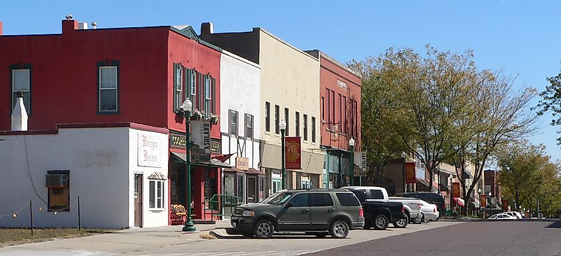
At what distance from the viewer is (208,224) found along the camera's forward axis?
34.9 metres

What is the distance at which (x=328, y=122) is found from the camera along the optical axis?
2167 inches

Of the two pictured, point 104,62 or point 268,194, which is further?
point 268,194

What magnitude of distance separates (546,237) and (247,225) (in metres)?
9.93

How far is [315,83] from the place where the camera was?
52281 mm

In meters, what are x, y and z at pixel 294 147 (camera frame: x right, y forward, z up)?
(0.71, 43.34, -0.99)

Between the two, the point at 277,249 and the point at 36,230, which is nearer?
the point at 277,249

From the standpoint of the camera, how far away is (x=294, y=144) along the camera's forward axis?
4331 centimetres

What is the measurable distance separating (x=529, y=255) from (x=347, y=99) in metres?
39.4

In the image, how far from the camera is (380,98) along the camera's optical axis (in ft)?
223

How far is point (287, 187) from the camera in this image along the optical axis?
160ft

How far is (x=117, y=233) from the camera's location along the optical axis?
91.2 feet

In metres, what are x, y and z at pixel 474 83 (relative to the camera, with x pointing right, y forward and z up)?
(14.21, 62.59, 3.24)

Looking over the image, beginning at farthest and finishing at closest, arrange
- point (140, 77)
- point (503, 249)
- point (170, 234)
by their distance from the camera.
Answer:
1. point (140, 77)
2. point (170, 234)
3. point (503, 249)

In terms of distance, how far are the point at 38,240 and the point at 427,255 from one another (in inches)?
448

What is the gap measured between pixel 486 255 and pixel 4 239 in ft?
44.5

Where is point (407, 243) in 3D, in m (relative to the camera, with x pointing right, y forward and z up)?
(3.77, 25.36, -3.42)

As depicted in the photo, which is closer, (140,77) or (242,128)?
(140,77)

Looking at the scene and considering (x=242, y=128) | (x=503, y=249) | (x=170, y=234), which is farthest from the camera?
(x=242, y=128)

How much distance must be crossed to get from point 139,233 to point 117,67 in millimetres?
8127

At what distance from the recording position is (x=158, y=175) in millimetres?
32312

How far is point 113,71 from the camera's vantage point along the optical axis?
1334 inches

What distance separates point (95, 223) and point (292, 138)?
49.8 ft
